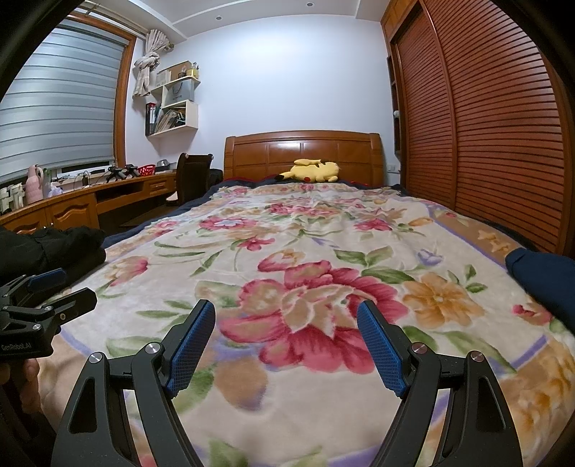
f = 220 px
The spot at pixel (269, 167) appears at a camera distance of 182 cm.
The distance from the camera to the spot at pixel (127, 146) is 170 cm.
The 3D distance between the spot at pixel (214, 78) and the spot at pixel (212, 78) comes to 3 cm.
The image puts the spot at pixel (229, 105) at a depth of 184 cm.
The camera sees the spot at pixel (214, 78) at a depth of 178 cm.
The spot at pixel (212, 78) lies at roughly 179 cm from the camera.
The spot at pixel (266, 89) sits 172 cm from the camera.
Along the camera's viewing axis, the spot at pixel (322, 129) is 168 cm out.
